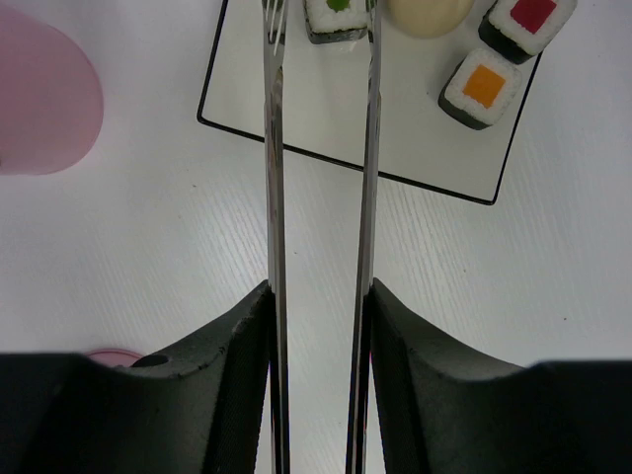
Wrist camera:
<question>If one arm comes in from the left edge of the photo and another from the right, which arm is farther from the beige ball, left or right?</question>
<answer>Left.</answer>
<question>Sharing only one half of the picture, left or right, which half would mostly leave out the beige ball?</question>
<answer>Left.</answer>
